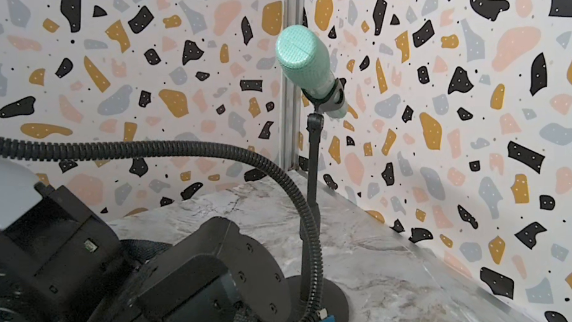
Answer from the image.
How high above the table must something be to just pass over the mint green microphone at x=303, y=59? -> 34.5 cm
